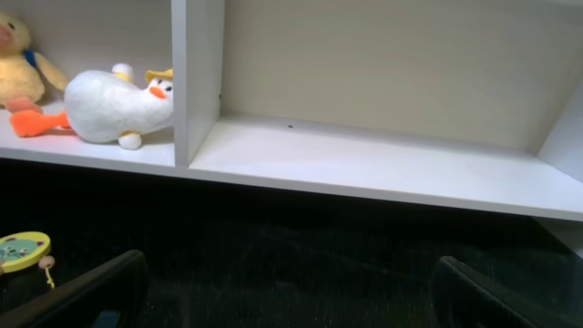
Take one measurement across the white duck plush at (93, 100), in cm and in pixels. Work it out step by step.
True size ≈ 7.3 cm
Edges: (89, 142), (97, 71)
Apparent size = √((97 − 89)² + (142 − 71)²) = 71 px
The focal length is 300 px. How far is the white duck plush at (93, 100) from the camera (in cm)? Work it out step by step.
Distance from the camera = focal length × true size ÷ apparent size = 300 × 7.3 ÷ 71 = 30.8 cm
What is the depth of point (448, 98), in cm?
46.4
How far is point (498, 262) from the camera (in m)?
0.364
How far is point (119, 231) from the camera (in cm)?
33.2
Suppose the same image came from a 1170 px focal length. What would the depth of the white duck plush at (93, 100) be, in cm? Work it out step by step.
Distance from the camera = focal length × true size ÷ apparent size = 1170 × 7.3 ÷ 71 = 120.3 cm
